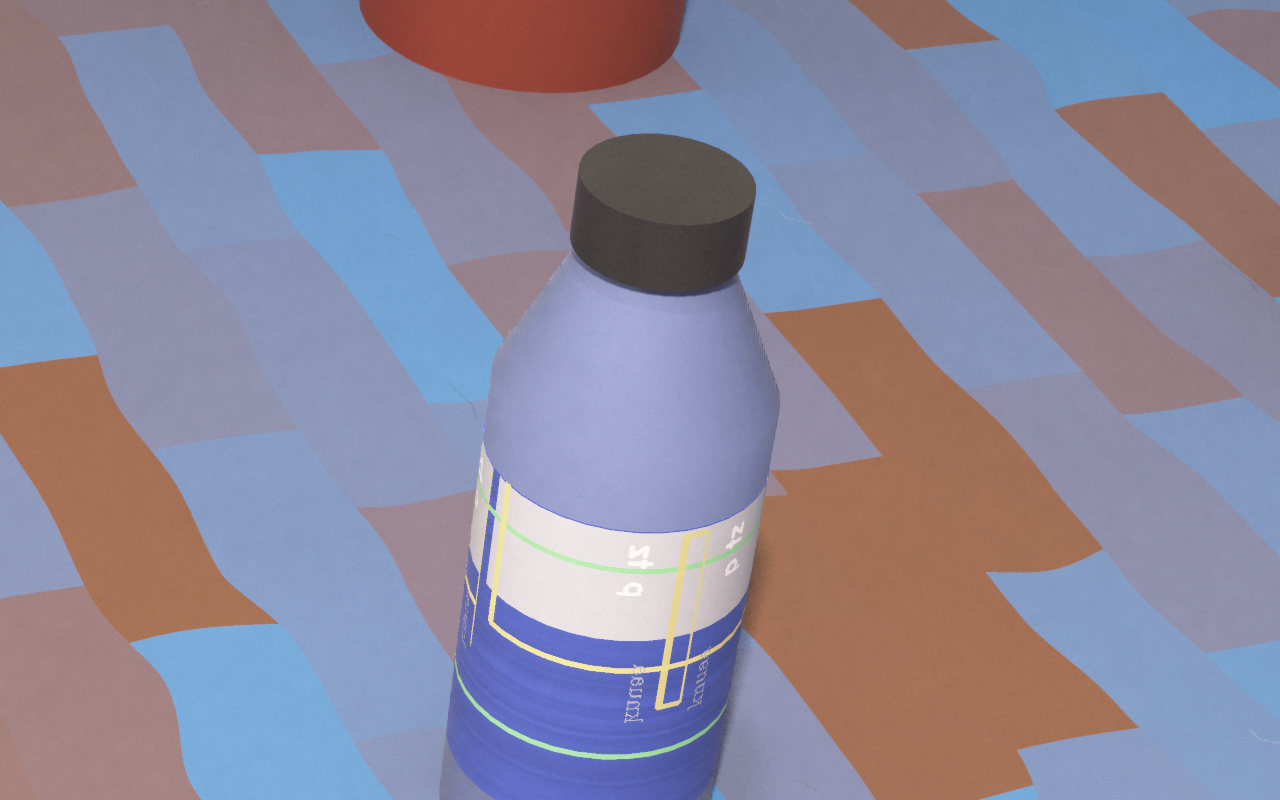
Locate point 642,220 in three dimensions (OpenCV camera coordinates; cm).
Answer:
(0.0, -2.9, 60.6)

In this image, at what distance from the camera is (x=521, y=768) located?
66.0 centimetres

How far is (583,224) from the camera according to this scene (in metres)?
0.62

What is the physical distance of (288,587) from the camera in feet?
2.42

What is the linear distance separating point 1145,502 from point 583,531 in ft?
0.69

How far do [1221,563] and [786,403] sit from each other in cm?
10.2

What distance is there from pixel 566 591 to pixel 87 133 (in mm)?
282

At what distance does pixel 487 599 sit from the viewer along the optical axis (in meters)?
0.65

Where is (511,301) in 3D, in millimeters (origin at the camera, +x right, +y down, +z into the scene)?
(-29, -22, 836)

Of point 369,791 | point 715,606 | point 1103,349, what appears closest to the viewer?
point 715,606

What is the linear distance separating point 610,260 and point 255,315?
0.22 m

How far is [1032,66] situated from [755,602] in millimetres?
260

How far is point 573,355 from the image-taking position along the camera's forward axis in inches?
24.44

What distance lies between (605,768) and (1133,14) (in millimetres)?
406

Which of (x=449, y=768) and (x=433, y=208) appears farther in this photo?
(x=433, y=208)

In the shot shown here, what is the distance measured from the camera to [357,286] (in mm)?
833

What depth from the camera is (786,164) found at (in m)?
0.91

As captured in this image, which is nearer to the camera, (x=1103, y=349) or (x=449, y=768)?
(x=449, y=768)

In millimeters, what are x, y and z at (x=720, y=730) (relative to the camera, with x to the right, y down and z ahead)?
(15, 60, 674)

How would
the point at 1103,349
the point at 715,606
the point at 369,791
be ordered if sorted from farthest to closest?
the point at 1103,349
the point at 369,791
the point at 715,606

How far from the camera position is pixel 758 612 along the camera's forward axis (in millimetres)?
750

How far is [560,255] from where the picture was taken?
0.86 m
